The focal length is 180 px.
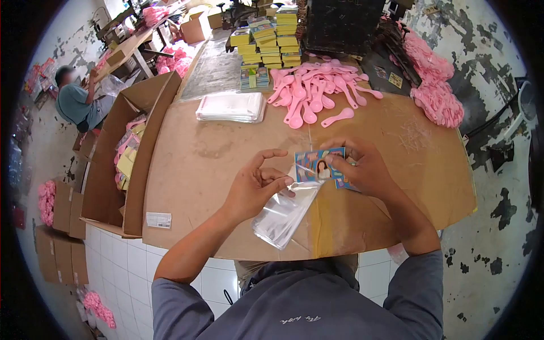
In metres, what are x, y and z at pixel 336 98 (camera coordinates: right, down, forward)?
(0.179, -0.210, 0.474)

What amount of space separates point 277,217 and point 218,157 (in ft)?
0.68

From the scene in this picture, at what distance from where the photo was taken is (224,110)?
433 millimetres

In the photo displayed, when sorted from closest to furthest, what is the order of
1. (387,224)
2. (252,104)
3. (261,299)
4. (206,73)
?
(261,299) → (387,224) → (252,104) → (206,73)

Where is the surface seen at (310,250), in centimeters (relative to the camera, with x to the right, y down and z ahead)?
(7.2, 17.5, 33.8)

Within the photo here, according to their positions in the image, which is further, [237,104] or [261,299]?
[237,104]

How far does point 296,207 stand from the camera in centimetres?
36.6

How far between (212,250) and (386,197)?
1.129ft

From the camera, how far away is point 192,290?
28.4 cm

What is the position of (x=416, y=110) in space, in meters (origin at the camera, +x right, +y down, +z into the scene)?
(0.519, -0.215, 0.465)

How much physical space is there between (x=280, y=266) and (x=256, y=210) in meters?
0.27

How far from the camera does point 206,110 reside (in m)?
0.44

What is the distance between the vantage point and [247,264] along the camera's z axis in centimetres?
50.6

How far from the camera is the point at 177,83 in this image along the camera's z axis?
20.87 inches

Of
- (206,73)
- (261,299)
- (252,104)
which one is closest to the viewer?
(261,299)

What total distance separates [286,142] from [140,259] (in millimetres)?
1651

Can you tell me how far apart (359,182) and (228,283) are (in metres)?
1.01

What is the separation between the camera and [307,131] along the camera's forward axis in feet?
1.43

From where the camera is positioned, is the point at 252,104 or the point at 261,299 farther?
the point at 252,104

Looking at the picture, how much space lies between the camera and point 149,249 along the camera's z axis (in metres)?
1.11

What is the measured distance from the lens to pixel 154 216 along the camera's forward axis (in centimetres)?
36.4

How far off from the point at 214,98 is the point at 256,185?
31.6cm
